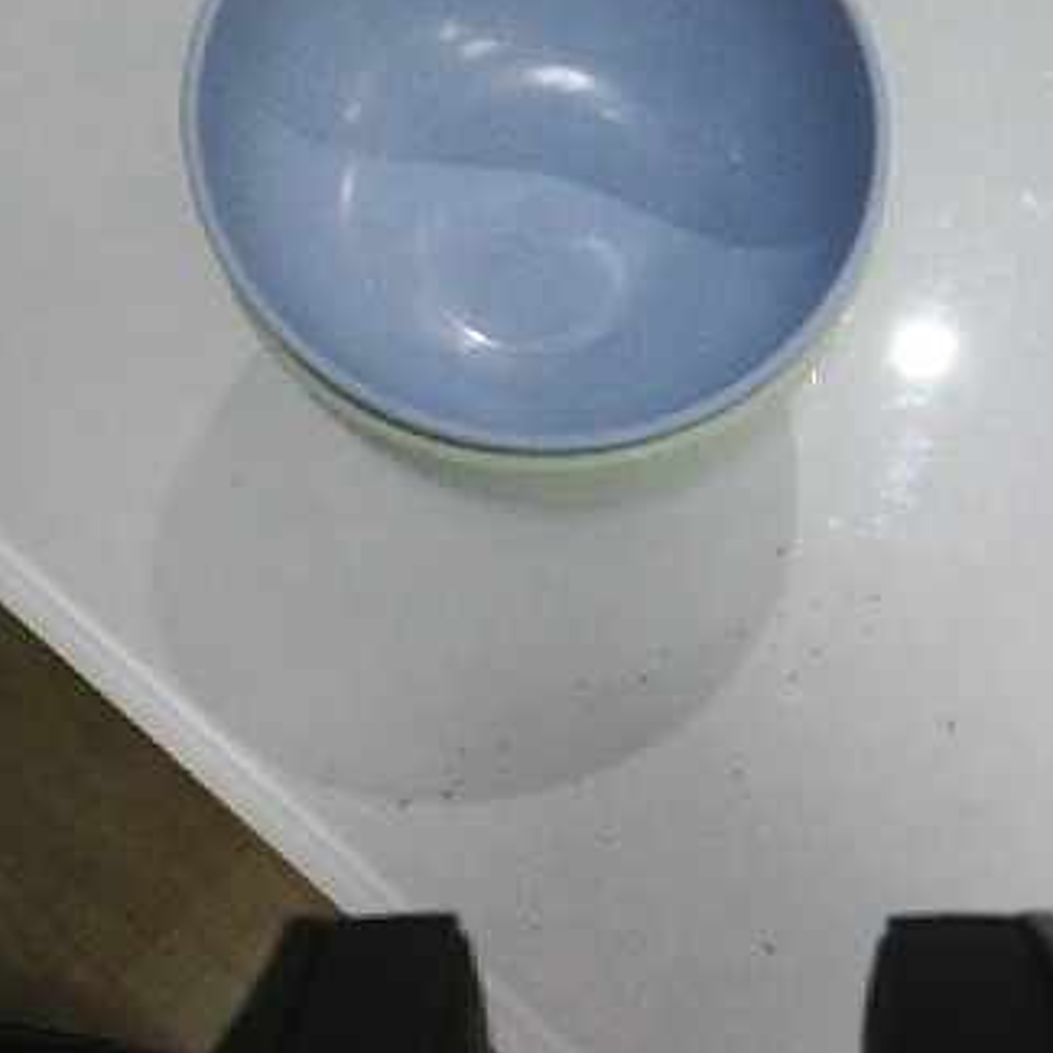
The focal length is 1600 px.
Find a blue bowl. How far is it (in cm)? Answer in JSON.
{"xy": [534, 121], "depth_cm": 36.4}
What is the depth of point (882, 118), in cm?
30.9
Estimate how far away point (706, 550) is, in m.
0.354
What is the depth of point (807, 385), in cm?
37.1
